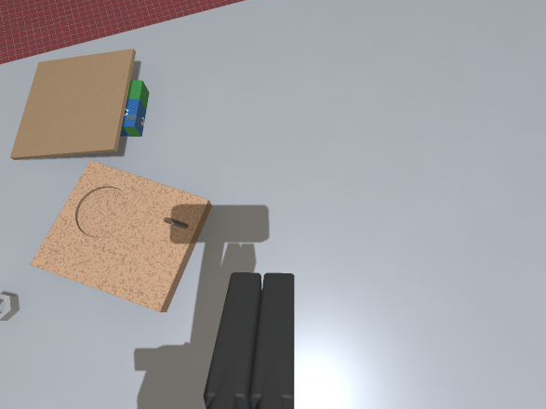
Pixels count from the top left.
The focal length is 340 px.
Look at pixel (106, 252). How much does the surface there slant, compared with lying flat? 0°.
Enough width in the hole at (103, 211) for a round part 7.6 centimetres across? No.
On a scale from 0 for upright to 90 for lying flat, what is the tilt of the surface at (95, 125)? 77°.
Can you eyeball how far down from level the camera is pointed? 72°.
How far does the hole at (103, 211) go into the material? 0.4 centimetres.
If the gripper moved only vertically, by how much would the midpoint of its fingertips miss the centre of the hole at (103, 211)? 16.1 centimetres.
